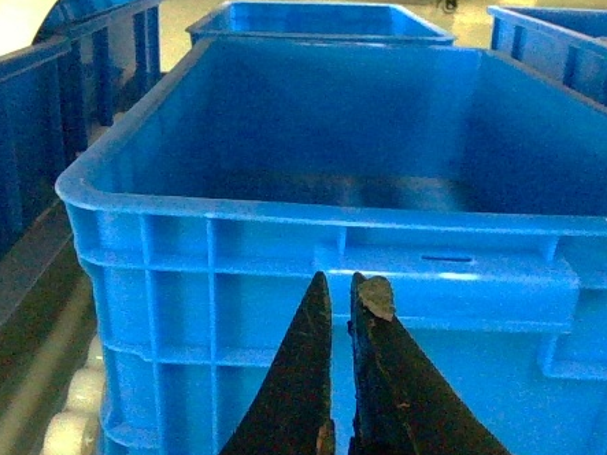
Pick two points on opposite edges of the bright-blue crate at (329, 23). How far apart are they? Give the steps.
Physical size: about 31.9 cm
Opposite edges: (198, 22), (432, 24)
Size in pixels = sqrt((432 - 198)^2 + (24 - 22)^2) = 234 px
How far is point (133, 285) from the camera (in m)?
0.23
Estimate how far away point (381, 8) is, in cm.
99.7
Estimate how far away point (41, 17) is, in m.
0.51
